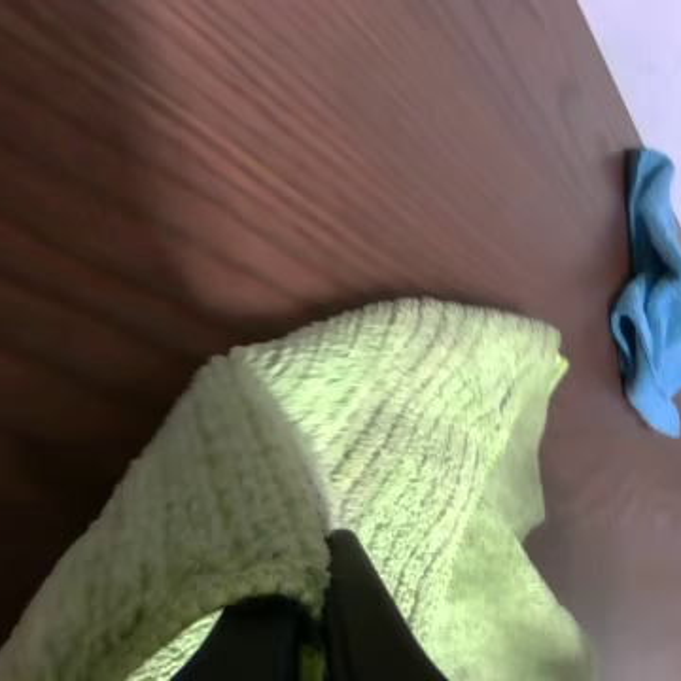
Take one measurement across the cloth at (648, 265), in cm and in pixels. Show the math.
Real size ≈ 20.2 cm
Opposite edges: (627, 164), (676, 391)
Size in pixels = √((676 - 627)² + (391 - 164)²) = 232 px
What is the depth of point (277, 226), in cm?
17.4
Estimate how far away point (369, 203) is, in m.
0.21
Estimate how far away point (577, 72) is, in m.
0.42
